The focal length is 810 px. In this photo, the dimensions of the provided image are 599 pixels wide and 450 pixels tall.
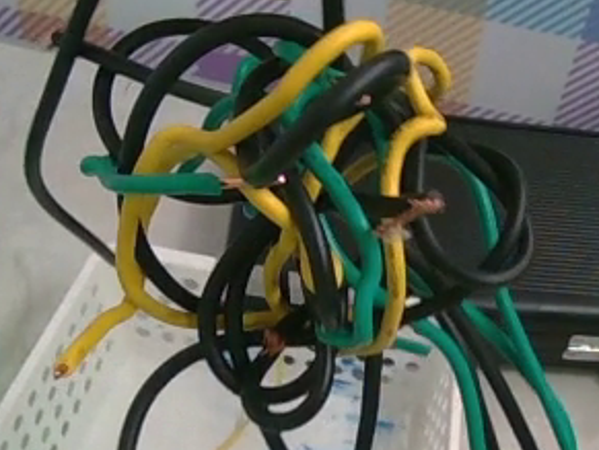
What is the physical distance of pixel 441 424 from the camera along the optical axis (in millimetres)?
415

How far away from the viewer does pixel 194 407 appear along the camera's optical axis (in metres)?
0.485

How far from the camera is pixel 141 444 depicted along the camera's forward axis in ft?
1.526

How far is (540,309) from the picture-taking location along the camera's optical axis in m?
0.475

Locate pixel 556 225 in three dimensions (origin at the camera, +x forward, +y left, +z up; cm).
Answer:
(53.2, -17.4, 0.0)

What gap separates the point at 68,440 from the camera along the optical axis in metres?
0.450

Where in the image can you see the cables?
(309, 225)

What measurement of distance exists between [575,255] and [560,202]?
5.3cm

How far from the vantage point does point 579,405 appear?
500 mm

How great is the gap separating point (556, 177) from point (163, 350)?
0.297 m

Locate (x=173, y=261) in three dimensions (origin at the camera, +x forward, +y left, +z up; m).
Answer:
(0.461, 0.068, -0.021)

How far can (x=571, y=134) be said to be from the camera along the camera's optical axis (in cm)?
61.1

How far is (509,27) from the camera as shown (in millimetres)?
720
